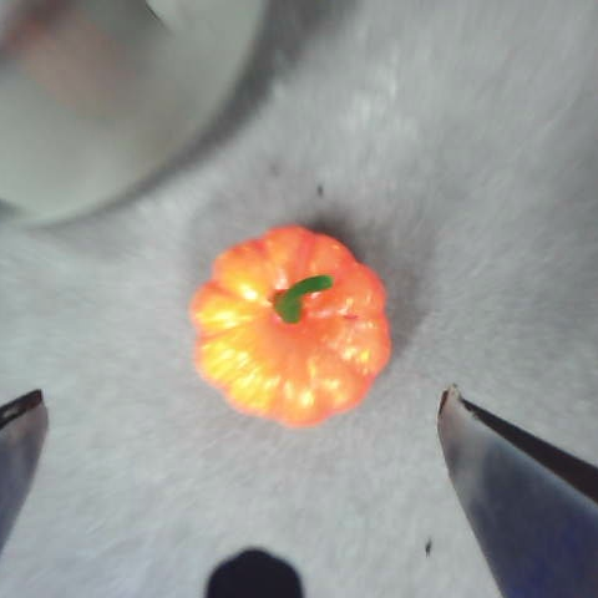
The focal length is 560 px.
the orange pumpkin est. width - 3.0 inches
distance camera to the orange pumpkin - 8.3 inches
